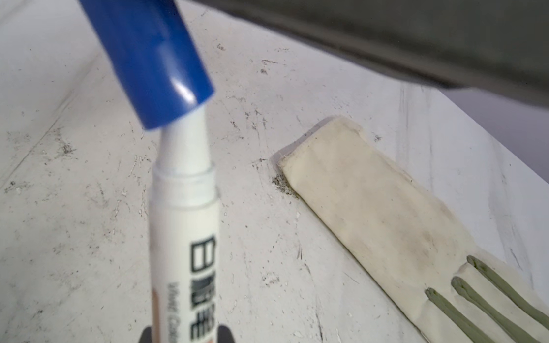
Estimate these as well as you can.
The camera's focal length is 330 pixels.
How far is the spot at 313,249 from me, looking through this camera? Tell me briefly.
About 29.0 cm.

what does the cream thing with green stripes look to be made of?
fabric, by the look of it

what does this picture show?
a close-up of a blue-capped white marker above a dirty pale surface, with a cream and green cloth item lying nearby.

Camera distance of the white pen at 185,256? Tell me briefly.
It's roughly 5.2 cm from the lens.

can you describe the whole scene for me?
a white marker with a blue cap and dark printed writing stands up close to the camera, over a pale marbled surface that's scuffed and speckled with dirt. to the right lies a cream cloth item with green stripes at one end, and a dark, blurry object cuts across the top right.

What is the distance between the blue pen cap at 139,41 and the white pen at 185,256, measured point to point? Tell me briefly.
Best guess: 3.1 cm.

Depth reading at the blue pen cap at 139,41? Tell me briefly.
4.2 cm from the camera.

